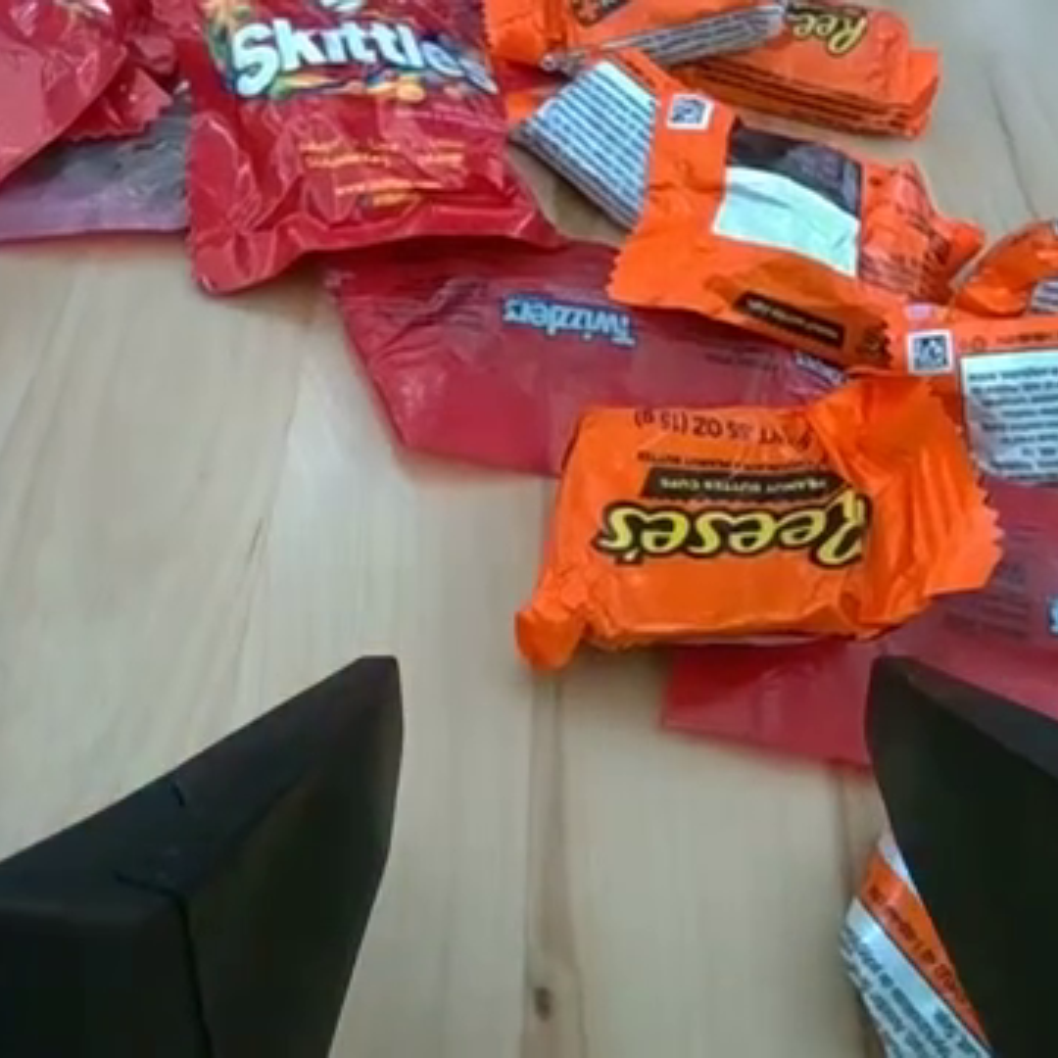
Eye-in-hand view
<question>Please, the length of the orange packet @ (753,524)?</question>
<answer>About 6.4 centimeters</answer>
